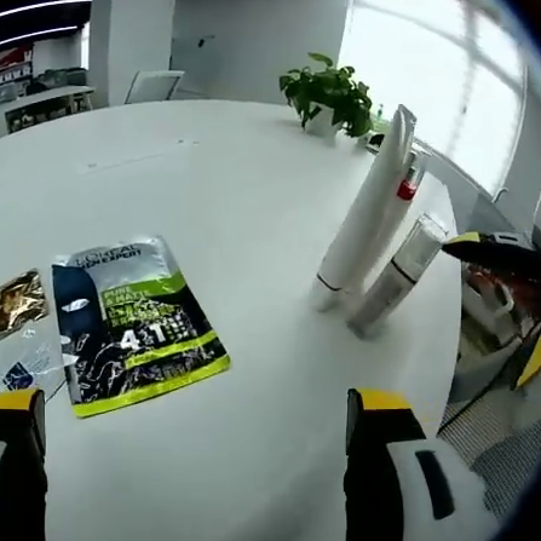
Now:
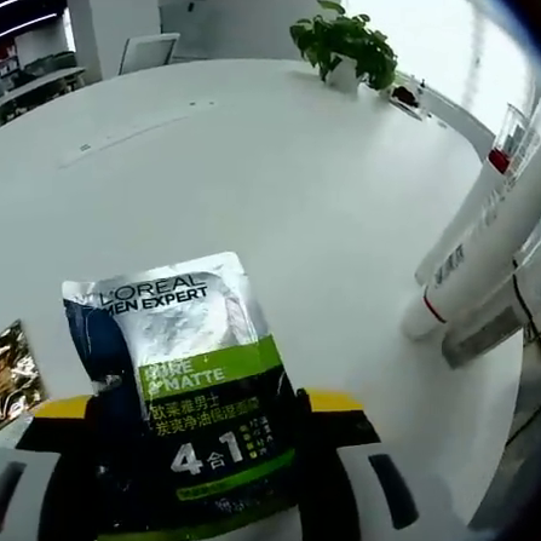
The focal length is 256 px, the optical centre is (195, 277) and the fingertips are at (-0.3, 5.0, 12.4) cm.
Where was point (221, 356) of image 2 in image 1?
[149, 284]
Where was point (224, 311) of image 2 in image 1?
[151, 261]
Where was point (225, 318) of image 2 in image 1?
[152, 265]
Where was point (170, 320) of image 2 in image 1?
[118, 267]
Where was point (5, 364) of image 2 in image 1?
[19, 294]
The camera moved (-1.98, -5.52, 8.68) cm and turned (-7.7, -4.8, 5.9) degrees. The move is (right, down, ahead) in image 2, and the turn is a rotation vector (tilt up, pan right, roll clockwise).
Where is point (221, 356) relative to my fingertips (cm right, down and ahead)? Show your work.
Match in image 1: (149, 284)
Lens distortion: small
Without the rotation = (149, 284) rotated by (7.7, 4.8, -5.9) degrees = (170, 253)
Parallax in y = 253 − 356 = -103 px
Pixels from centre = 253 − 277 = -24 px
Depth = (focal length × move down − pixels from centre × move ahead) / parallax = (256 × (-5.52) − (-24) × 8.68) / (-103) = (-1413.12 − (-208.32)) / (-103) = -1204.8 / (-103) = 11.7 cm
Right of the camera = (x − centre x) × depth / focal length = (221 − 195) × 11.7 / 256 = 1.2 cm
Down from the camera = (y − centre y) × depth / focal length = (356 − 277) × 11.7 / 256 = 3.6 cm
Offset = (right, down, depth) − fingertips = (1.2, 3.6, 11.7) − (-0.3, 5.0, 12.4) = (1.5, -1.4, -0.7) cm
If I closed now, would that point be between the fingertips? maybe
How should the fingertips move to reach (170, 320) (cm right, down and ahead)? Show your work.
Match in image 1: (118, 267)
Lens distortion: small
Without the rotation = (118, 267) rotated by (7.7, 4.8, -5.9) degrees = (138, 240)
Parallax in y = 240 − 320 = -80 px
Pixels from centre = 240 − 277 = -37 px
Depth = (focal length × move down − pixels from centre × move ahead) / parallax = (256 × (-5.52) − (-37) × 8.68) / (-80) = (-1413.12 − (-321.16)) / (-80) = -1091.96 / (-80) = 13.6 cm
Right of the camera = (x − centre x) × depth / focal length = (170 − 195) × 13.6 / 256 = -1.3 cm
Down from the camera = (y − centre y) × depth / focal length = (320 − 277) × 13.6 / 256 = 2.3 cm
Offset = (right, down, depth) − fingertips = (-1.3, 2.3, 13.6) − (-0.3, 5.0, 12.4) = (-1.0, -2.7, 1.2) cm
If I closed now, would that point be between the fingertips? no
